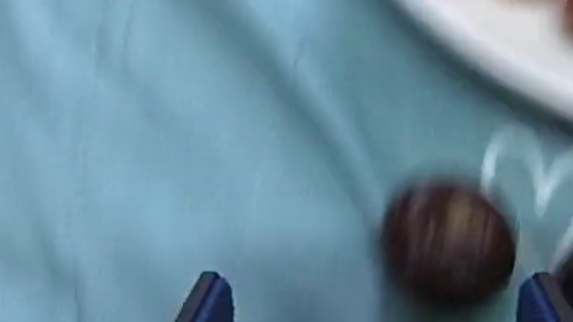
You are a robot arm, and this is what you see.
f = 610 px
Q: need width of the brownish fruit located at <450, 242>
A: 4.0 centimetres
